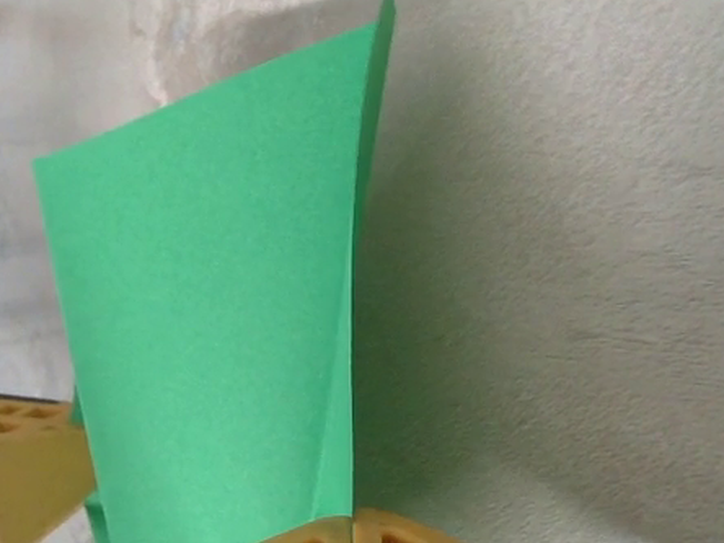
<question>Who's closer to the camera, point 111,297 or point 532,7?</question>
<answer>point 532,7</answer>
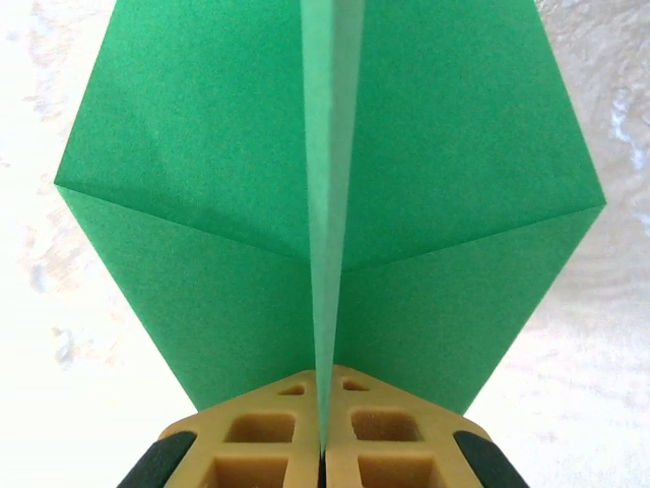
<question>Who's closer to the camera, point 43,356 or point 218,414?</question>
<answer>point 218,414</answer>
